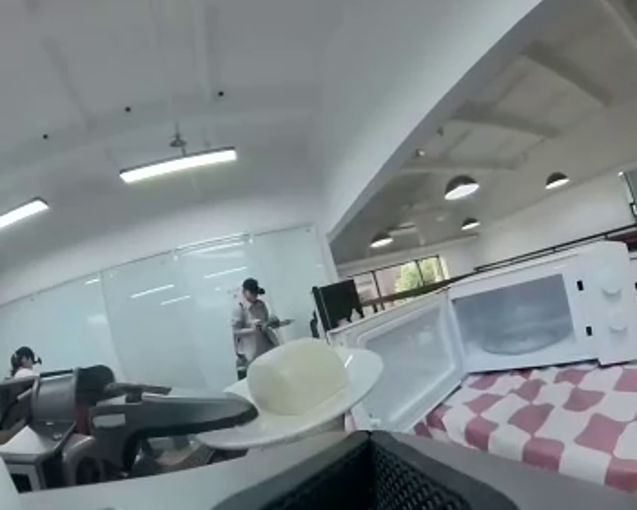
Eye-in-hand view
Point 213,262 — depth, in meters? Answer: 3.856 m
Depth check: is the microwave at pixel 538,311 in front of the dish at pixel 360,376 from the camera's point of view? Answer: nope
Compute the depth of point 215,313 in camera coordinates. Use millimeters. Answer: 3733 mm
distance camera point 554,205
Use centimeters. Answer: 434.4 cm
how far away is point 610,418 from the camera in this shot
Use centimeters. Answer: 22.6 cm
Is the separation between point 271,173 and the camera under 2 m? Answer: nope
